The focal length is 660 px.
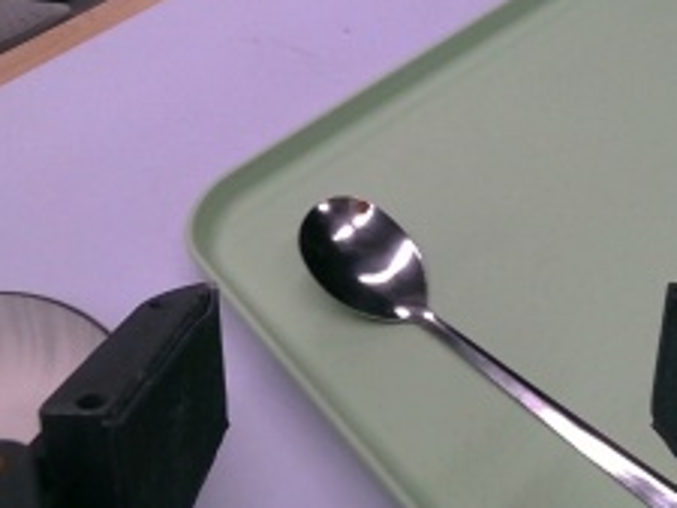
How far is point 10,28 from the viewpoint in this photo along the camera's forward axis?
1.624 meters

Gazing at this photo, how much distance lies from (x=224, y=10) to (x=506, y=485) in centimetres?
32.1

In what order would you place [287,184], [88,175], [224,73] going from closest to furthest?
[287,184]
[88,175]
[224,73]

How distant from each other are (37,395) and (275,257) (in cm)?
9.2

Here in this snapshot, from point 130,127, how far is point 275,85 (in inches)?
2.90

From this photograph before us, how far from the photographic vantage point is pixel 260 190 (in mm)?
269

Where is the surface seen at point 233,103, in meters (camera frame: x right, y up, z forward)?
(-0.050, 0.072, 0.322)

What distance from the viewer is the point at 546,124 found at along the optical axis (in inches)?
10.14

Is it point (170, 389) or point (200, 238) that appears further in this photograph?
point (200, 238)

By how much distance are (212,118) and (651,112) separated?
0.193m

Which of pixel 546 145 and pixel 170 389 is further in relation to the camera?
pixel 546 145

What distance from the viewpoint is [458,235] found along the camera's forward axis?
0.230 meters

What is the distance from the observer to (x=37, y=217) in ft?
0.971

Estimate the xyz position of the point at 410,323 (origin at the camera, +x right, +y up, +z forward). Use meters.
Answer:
(0.023, -0.022, 0.209)

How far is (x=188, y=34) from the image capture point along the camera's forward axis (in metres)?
0.380

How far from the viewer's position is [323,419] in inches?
7.68

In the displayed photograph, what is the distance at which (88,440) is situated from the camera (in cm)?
6.8

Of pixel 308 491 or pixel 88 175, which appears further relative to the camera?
pixel 88 175

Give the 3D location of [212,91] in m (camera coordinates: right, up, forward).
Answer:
(-0.062, 0.081, 0.333)

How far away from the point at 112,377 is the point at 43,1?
204.4 centimetres

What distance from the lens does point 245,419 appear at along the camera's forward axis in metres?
0.201

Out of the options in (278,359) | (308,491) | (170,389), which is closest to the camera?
(170,389)

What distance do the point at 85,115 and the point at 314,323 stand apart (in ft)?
0.654
